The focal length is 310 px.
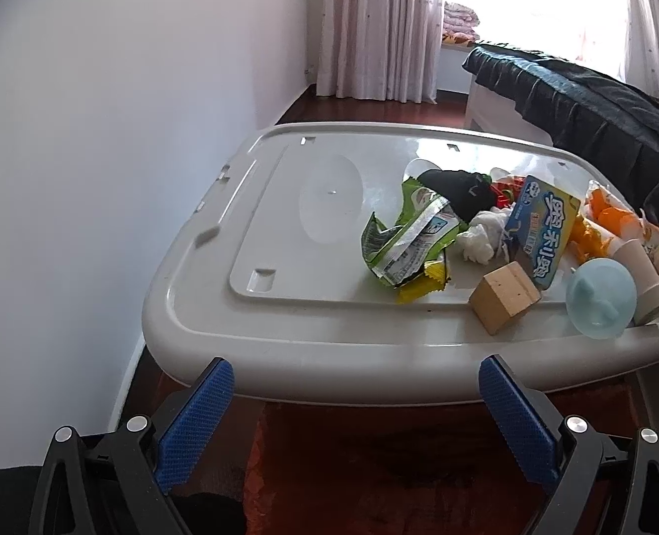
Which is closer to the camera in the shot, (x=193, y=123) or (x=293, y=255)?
(x=293, y=255)

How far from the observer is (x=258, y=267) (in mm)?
252

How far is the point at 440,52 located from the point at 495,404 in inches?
89.24

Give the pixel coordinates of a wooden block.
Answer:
[502,295]

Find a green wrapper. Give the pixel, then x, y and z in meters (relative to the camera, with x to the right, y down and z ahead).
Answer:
[405, 242], at (0.054, -0.018, 0.213)

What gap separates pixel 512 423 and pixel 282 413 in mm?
185

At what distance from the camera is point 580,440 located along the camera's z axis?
0.153 feet

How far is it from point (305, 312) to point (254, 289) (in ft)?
0.154

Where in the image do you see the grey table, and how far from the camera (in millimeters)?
[305,346], 193 millimeters

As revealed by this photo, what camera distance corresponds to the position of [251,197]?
1.088ft

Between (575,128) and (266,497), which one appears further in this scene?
(575,128)

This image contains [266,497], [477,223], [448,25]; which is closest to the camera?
[266,497]

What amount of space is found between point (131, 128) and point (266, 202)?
1.179 feet

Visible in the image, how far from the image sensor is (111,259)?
1.396 feet

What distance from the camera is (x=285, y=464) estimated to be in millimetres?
207

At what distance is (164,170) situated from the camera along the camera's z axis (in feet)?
1.820

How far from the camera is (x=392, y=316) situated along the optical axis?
0.699ft

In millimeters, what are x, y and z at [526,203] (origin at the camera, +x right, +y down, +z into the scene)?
(154, -52, 202)

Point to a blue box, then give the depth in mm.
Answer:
[542, 231], 194 mm

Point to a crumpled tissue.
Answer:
(478, 242)

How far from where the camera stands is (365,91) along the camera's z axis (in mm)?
1786

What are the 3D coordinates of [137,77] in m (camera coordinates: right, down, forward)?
(-0.360, -0.349, 0.396)
